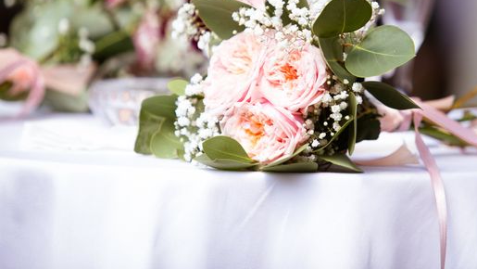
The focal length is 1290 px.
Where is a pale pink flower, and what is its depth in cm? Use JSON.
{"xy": [265, 130], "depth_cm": 106.8}
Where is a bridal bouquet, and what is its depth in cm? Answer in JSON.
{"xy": [280, 79], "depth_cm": 107.5}
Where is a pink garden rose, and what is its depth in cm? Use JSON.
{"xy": [233, 72], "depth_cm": 109.4}
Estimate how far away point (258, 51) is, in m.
1.090
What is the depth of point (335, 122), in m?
1.080
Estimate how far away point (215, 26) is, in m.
1.122
